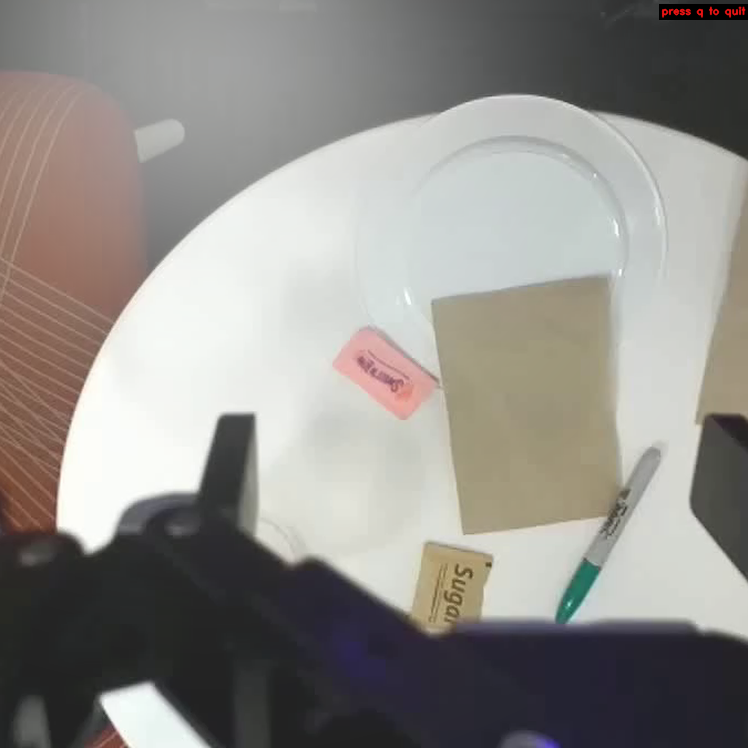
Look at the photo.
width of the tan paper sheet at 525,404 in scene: 4.1 in
